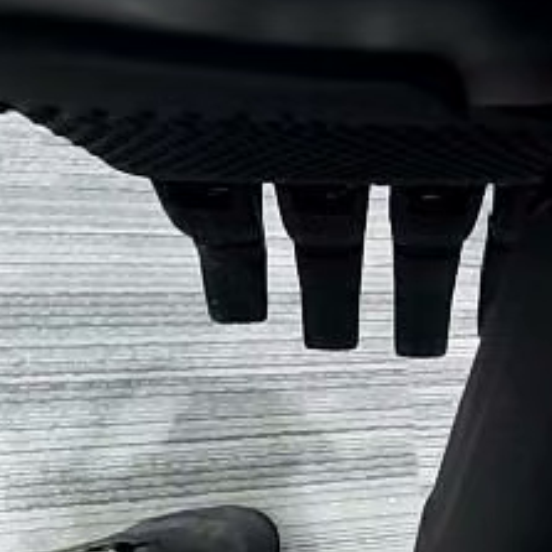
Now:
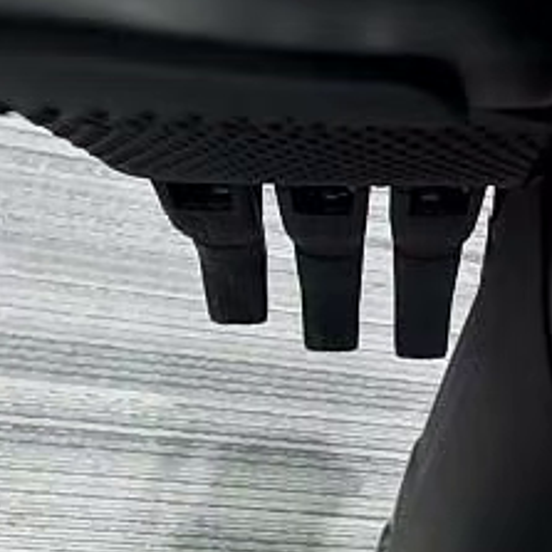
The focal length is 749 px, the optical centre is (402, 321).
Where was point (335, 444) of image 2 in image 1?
[181, 367]
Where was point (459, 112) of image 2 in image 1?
on the gripper
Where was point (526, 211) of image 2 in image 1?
on the gripper
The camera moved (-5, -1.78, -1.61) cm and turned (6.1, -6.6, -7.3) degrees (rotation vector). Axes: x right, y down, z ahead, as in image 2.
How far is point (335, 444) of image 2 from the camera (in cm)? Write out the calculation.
In image 1: (181, 367)
Lens distortion: small
Without the rotation = (181, 367) rotated by (-6.1, 6.6, 7.3) degrees = (261, 423)
Shift in x = 261 - 335 = -74 px
Pixels from centre = 261 - 402 = -141 px
Depth = (focal length · move right - pixels from centre · move ahead) / shift = (749 · (-5) - (-141) · (-1.61)) / (-74) = (-3745 - 227.01) / (-74) = -3972.01 / (-74) = 53.7 cm
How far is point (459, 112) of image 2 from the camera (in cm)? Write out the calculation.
In image 1: it moves with the camera, so can't triangulate
Depth by eye ≈ 5.9 cm
